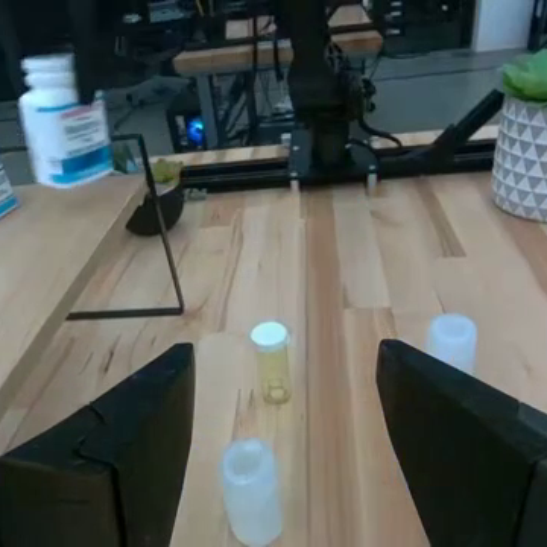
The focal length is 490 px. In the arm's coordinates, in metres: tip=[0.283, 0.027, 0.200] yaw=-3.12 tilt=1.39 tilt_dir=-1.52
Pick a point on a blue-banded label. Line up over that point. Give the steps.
Blue-banded label: pixel (66, 117)
Spot straight below the gripper: below the image
Offset right in the image ~ -0.127 m
Offset up in the image ~ 0.250 m
Image right, in the arm's axes = (cos(yaw), sin(yaw)) = (cos(-3.12), sin(-3.12)) = (-1.000, -0.022)
Image up, in the arm's axes = (-sin(yaw), cos(yaw)) = (0.022, -1.000)
Move = offset right * image right + offset up * image up = -0.127 * (-1.000, -0.022) + 0.250 * (0.022, -1.000) = (0.133, -0.247) m
Goal = tip + move = (0.283, 0.027) + (0.133, -0.247) = (0.416, -0.220) m
Length of the move = sqrt(0.133**2 + (-0.247)**2) = 0.281 m
Already lined up (within 0.02 m)? 0.281 >= 0.02, so no
